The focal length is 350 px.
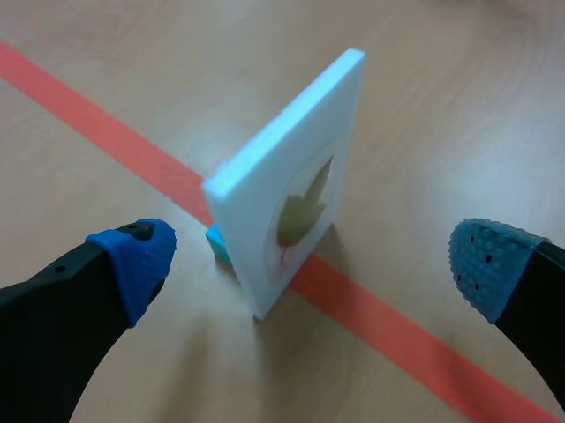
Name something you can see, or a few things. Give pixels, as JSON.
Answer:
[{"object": "small blue-green holder", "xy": [216, 242]}]

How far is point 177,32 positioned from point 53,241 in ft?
0.512

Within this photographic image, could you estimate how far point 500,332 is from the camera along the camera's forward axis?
0.145 meters

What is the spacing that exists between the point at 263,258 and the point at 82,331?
0.051 m

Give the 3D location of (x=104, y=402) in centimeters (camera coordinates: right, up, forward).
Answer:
(-6.8, -6.9, 12.9)

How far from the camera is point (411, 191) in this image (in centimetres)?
17.6

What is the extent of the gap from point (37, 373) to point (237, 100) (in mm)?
170

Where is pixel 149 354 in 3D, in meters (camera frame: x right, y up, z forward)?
(-0.054, -0.054, 0.137)

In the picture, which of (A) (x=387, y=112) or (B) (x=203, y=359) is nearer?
(B) (x=203, y=359)

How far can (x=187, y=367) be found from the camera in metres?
0.136

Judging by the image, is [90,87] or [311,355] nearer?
[311,355]

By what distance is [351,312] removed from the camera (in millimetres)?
147

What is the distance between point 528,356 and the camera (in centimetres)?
8.2

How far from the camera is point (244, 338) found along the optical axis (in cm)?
14.1

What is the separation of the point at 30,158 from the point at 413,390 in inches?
8.37

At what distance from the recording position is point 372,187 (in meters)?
0.177

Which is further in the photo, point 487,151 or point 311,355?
point 487,151

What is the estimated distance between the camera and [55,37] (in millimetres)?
223
